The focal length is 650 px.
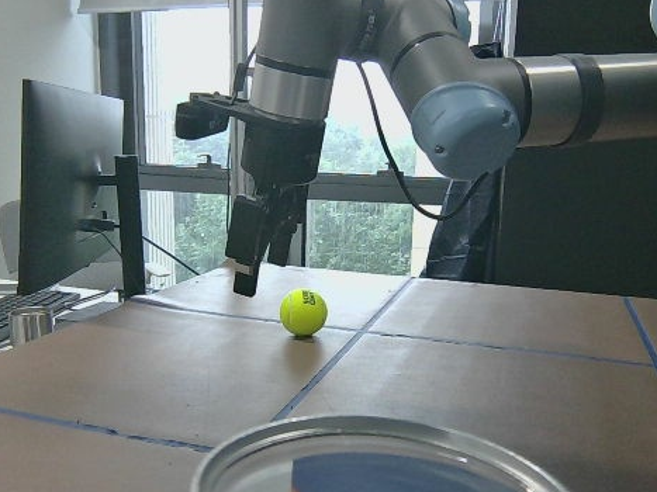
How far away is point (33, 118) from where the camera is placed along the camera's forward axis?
3.126 ft

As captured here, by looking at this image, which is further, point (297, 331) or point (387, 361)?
point (297, 331)

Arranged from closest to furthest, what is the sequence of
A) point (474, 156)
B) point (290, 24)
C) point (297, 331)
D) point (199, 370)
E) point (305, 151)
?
point (474, 156), point (290, 24), point (305, 151), point (199, 370), point (297, 331)

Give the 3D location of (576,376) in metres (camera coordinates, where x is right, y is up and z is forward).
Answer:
(0.302, -0.159, 0.789)

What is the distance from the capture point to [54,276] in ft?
3.484

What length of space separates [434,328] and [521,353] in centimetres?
15.0

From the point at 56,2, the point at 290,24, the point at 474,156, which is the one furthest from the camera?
the point at 56,2

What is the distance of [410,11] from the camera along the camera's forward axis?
536mm

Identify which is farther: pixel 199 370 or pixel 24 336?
pixel 24 336

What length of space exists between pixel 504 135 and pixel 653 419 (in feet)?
1.245

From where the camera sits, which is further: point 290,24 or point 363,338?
point 363,338

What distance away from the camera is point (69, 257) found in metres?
1.124

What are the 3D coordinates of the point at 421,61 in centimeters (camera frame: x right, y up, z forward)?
(7.3, 14.4, 51.3)

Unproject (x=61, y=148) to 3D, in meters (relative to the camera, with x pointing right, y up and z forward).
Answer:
(-0.424, 0.155, 1.055)

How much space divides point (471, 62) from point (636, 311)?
29.86 inches

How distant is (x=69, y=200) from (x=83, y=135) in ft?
0.410

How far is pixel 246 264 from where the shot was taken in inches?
25.19

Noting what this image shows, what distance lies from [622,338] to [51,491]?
78.2 cm

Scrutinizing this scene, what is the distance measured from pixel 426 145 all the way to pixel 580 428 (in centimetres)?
34.9

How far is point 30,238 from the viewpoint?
967 mm

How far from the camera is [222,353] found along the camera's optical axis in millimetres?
848

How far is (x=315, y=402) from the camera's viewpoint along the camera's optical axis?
699 mm

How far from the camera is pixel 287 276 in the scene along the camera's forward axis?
1317 millimetres
